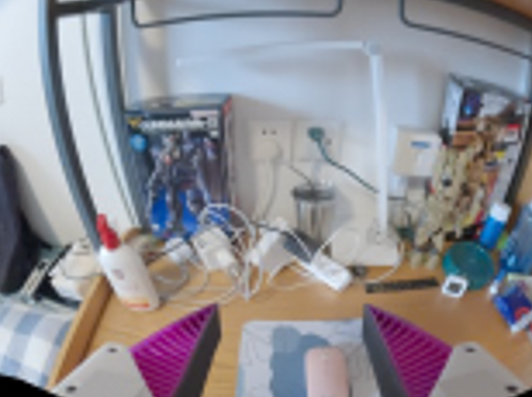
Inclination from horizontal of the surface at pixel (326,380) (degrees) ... 12
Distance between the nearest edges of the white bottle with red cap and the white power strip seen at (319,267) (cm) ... 26.8
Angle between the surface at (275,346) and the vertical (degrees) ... 90
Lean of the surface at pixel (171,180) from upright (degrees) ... 1
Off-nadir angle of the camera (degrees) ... 56
